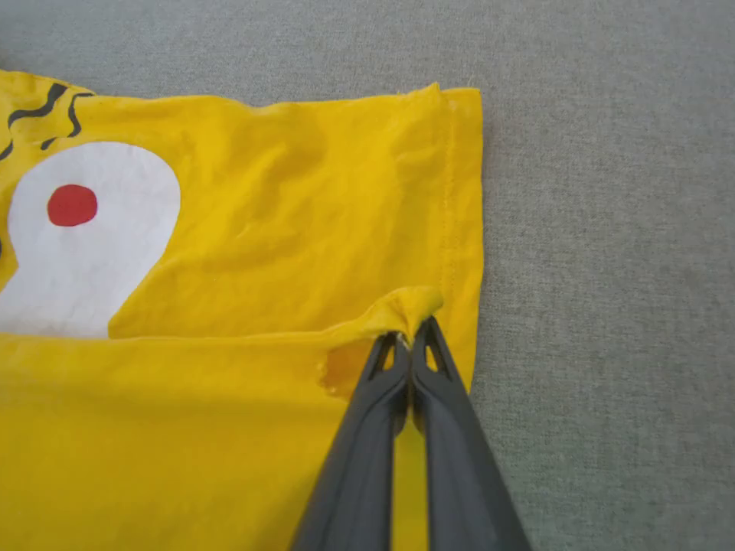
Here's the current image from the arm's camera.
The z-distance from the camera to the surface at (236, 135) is 0.175 meters.
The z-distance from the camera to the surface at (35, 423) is 0.145 meters.
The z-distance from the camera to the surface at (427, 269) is 0.152 meters.
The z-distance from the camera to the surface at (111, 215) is 0.183 meters.
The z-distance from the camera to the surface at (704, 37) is 0.202 meters.
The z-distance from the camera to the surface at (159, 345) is 0.143 meters.
